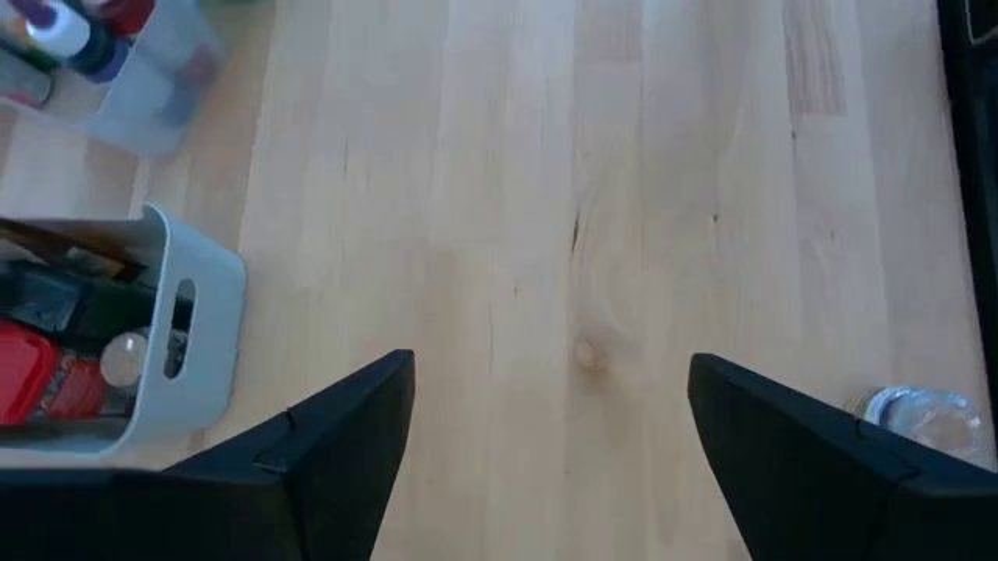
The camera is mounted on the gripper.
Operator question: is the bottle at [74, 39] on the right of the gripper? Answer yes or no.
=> No
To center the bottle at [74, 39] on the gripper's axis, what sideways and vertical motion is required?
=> Left 26.9 cm; up 9.2 cm
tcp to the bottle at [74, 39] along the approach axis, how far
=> About 23.5 cm
